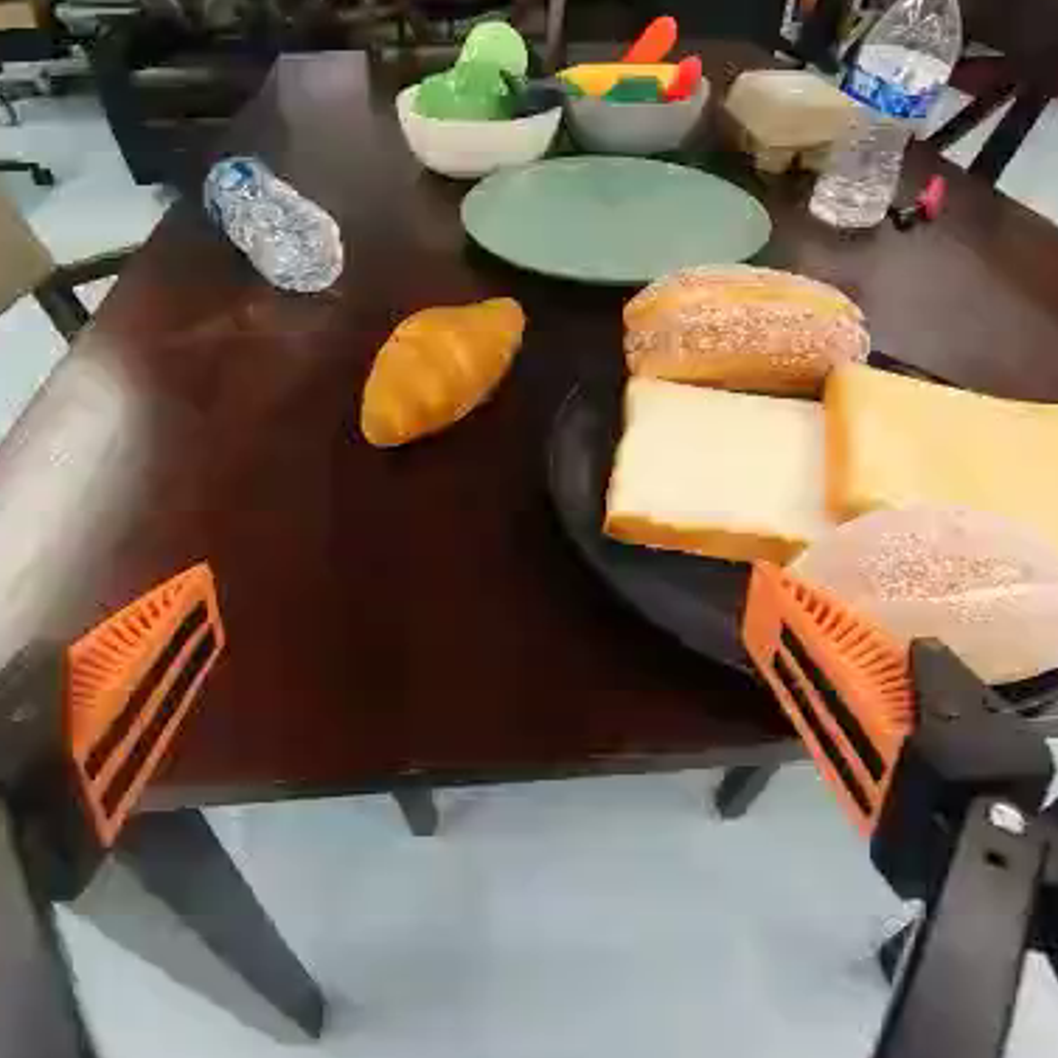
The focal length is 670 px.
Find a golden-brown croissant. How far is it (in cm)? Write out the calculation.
Position in the image: (442, 369)
Edges: (406, 317), (468, 411)
Span in pixels = √((468 - 406)² + (411 - 317)²) = 113 px
Physical span ≈ 6.4 cm
Distance = focal length × physical span / span in pixels = 670 × 6.4 / 113 = 37.9 cm
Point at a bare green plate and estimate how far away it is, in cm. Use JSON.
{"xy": [618, 220], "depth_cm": 56.8}
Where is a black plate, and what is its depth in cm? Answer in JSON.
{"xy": [601, 545], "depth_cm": 30.0}
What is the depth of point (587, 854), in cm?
83.7
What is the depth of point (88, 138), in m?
3.128
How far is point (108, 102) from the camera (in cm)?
229.2
